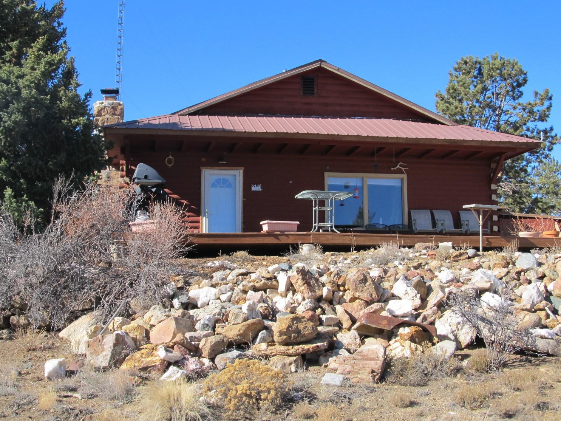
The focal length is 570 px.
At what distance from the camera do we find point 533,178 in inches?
1086

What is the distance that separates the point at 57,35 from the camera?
44.8 ft

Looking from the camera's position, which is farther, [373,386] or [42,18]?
[42,18]

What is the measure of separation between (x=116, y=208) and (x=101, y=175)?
7.69m

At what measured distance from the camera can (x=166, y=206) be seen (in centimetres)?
1049

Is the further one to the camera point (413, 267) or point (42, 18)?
point (42, 18)

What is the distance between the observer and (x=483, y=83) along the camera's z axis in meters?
28.2

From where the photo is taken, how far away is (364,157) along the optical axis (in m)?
14.1

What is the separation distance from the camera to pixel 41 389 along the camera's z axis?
5.93m

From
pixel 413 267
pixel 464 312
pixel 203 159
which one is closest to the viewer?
pixel 464 312

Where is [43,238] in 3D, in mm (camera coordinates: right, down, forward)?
(-3471, 406, 8314)

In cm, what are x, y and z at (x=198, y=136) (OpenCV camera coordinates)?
(-178, -160, 1233)

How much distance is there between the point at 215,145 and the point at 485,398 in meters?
9.04

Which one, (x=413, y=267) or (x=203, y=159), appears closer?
(x=413, y=267)

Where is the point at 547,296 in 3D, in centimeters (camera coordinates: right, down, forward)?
(379, 122, 812)

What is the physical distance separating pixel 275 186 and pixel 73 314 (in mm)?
6492

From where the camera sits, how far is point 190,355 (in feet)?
21.7

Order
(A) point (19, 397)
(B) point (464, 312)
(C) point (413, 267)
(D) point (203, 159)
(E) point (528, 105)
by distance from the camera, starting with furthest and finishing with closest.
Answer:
(E) point (528, 105) > (D) point (203, 159) > (C) point (413, 267) > (B) point (464, 312) > (A) point (19, 397)

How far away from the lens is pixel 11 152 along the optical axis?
11.1 m

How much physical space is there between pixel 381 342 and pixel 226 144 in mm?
7415

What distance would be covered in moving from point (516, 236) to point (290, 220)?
4946 millimetres

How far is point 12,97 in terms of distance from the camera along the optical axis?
10.7 metres

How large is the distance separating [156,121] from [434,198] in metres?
7.04
